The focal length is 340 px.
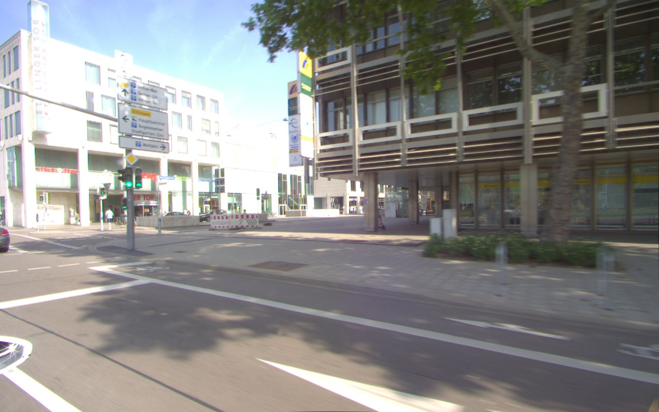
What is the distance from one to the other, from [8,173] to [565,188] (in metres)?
55.6

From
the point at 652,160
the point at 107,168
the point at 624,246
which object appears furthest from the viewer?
the point at 107,168

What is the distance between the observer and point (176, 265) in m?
9.98

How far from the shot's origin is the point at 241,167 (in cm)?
6612

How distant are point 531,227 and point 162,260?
14.3m

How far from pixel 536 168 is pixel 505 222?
406 centimetres

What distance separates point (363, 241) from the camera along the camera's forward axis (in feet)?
47.1

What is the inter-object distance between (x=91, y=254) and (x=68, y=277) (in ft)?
17.4

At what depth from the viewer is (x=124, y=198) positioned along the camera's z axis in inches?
1815

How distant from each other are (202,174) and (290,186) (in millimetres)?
22981

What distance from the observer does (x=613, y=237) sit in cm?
1329

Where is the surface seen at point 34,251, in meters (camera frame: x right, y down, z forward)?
(-11.60, 1.49, 13.24)

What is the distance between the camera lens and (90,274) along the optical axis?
27.7 feet

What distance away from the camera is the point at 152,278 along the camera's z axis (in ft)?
25.7

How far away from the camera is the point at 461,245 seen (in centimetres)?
974

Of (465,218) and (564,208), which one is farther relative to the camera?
(465,218)

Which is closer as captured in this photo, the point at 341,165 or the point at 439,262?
the point at 439,262

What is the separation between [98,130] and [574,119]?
50.7 metres

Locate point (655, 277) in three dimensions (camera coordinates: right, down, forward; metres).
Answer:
(6.75, 1.31, 6.98)

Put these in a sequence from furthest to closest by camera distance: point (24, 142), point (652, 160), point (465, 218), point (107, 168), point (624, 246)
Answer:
point (107, 168) > point (24, 142) > point (465, 218) > point (652, 160) > point (624, 246)

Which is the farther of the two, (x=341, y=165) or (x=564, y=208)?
(x=341, y=165)

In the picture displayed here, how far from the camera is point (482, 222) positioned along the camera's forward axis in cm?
2126

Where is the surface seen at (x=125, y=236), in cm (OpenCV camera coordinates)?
(-1265, 141, 2085)
